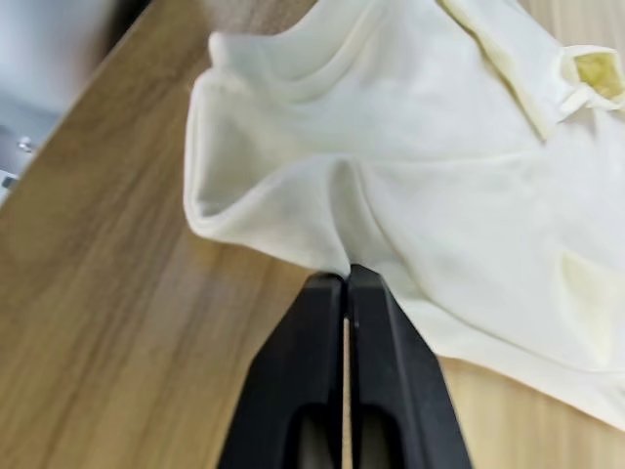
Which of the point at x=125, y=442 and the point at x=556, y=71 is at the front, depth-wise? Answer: The point at x=125, y=442
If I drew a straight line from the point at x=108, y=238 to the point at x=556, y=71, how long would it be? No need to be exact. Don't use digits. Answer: Thirty-one centimetres
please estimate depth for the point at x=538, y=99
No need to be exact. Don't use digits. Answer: Twenty-one centimetres
